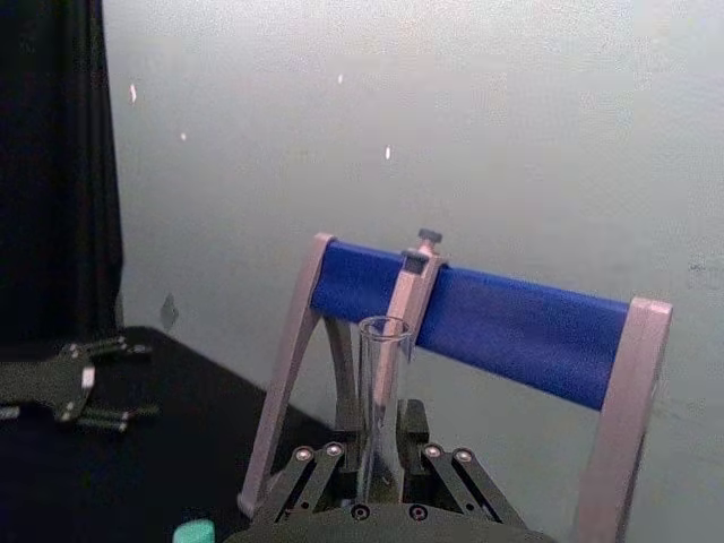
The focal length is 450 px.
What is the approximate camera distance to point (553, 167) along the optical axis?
0.39 m

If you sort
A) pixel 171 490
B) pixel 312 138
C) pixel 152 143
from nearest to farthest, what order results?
1. pixel 171 490
2. pixel 312 138
3. pixel 152 143

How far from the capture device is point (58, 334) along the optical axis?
0.94m

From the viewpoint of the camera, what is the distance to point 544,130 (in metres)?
0.39

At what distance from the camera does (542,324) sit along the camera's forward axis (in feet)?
0.97

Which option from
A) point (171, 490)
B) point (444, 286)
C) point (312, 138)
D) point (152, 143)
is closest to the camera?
point (444, 286)

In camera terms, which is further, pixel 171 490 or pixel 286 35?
pixel 286 35

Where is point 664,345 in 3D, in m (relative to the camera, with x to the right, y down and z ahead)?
(0.177, 0.043, 0.255)

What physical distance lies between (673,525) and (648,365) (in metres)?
0.20

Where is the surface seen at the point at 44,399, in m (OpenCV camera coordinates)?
(-0.255, 0.104, 0.357)

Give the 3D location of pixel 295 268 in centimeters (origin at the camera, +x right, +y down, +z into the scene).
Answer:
(-8.9, -0.4, 62.4)

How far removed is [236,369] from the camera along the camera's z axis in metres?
0.73

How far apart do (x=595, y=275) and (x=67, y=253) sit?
0.98 meters

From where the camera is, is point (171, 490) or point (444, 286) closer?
point (444, 286)

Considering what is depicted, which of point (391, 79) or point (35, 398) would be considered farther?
point (391, 79)

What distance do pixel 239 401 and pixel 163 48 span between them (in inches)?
24.34

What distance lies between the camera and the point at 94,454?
49.4cm

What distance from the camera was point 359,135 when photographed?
525 millimetres

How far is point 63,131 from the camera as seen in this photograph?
0.88 m

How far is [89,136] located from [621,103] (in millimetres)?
937

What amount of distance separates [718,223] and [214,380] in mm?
651

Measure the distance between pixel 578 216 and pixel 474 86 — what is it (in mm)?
160

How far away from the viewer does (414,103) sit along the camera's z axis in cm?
47.3
